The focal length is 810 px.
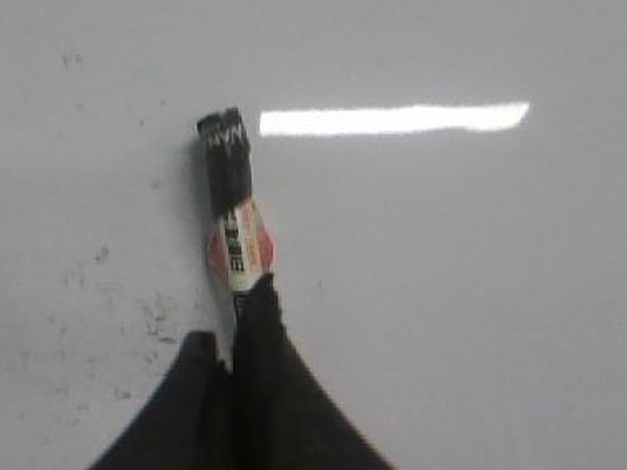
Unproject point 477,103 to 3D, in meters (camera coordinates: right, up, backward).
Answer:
(0.075, 0.060, -0.378)

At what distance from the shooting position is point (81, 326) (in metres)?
0.37

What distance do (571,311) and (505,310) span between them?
3.1cm

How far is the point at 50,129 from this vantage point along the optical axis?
0.35m

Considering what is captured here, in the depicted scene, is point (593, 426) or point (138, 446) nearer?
point (138, 446)

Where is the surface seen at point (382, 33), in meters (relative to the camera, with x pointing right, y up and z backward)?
(0.031, 0.091, -0.369)

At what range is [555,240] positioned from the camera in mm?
391

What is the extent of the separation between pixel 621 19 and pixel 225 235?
206 mm

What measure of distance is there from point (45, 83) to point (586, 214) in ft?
0.84

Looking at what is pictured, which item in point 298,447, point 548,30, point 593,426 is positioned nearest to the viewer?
point 298,447

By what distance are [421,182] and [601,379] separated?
5.02 inches

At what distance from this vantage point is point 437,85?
37.5 cm

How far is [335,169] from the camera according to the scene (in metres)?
0.37

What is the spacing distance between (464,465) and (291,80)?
19.9cm

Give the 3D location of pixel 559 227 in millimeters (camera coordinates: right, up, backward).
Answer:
(114, 4, -391)

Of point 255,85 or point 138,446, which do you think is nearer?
point 138,446

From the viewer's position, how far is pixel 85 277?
36.5 cm

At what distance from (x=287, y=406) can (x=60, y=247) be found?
287mm

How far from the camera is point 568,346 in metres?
0.40

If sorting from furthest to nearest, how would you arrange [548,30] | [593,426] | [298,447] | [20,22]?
1. [593,426]
2. [548,30]
3. [20,22]
4. [298,447]

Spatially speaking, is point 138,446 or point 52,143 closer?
point 138,446

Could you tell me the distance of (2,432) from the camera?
0.37 metres

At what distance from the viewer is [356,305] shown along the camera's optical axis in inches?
15.08
